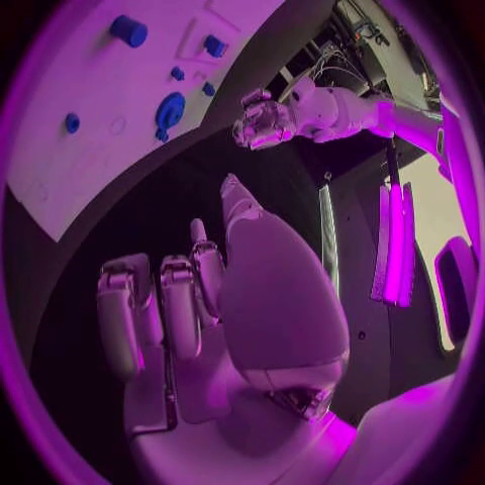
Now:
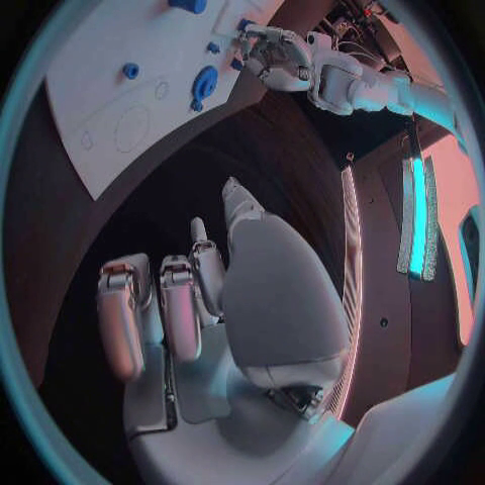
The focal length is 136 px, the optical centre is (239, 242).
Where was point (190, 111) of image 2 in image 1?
[155, 141]
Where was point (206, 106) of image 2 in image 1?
[173, 134]
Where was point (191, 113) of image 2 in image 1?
[156, 142]
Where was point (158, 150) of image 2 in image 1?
[121, 182]
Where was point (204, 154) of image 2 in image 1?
[173, 182]
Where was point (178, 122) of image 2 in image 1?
[141, 154]
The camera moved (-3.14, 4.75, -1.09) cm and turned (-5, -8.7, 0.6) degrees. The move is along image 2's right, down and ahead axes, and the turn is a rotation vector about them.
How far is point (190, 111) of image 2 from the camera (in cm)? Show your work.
In image 1: (155, 141)
Lens distortion: too large to triangulate
Depth ~ 23.0 cm
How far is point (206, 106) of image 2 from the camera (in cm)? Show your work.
In image 1: (173, 134)
Lens distortion: too large to triangulate
Depth ~ 26.9 cm
